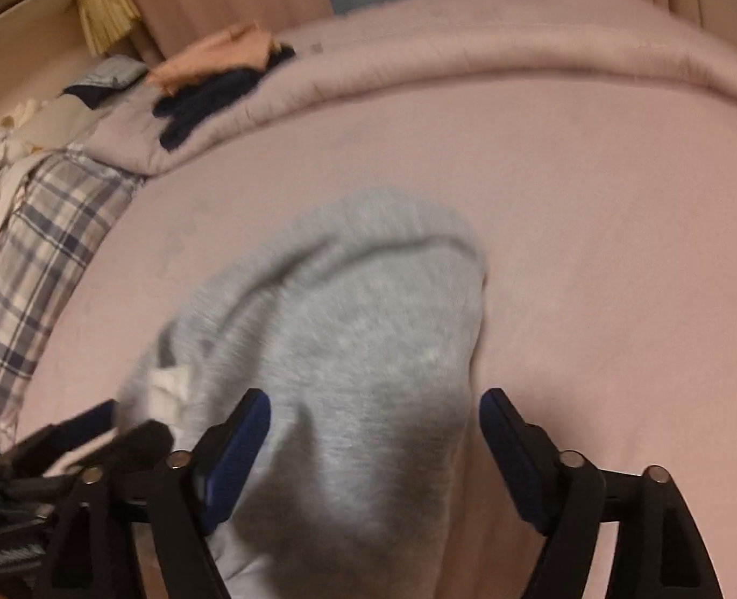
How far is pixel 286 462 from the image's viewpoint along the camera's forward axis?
15.3 cm

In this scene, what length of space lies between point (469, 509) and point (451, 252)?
146 mm

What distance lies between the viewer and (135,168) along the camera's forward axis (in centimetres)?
64.7

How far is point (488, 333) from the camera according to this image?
0.178 metres

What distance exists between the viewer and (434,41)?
37.9 centimetres

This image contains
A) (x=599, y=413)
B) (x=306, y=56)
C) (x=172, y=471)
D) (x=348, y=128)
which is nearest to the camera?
(x=172, y=471)

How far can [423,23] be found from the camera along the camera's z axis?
1.642 ft

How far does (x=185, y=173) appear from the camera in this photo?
0.577 m

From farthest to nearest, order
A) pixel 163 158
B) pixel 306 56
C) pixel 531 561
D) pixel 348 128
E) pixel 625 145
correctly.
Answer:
pixel 163 158, pixel 306 56, pixel 348 128, pixel 625 145, pixel 531 561

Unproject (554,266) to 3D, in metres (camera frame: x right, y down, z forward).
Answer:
(0.118, -0.022, 0.188)

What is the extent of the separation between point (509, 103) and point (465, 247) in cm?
25.7

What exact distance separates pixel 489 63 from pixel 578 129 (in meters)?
0.209

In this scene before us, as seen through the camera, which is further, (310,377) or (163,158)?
(163,158)

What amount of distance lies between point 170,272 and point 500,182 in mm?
373

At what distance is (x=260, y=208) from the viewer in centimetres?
35.4

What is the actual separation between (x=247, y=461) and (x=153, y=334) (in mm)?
289

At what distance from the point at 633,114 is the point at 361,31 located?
610 mm

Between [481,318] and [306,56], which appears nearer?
[481,318]

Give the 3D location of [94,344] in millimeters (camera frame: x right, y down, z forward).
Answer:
(-383, 59, 346)

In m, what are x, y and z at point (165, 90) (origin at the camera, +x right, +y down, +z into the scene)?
(-0.431, -0.443, 0.503)

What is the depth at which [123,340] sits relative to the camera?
32.0 centimetres

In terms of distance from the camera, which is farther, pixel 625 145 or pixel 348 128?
pixel 348 128

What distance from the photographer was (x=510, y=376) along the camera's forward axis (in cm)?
15.8
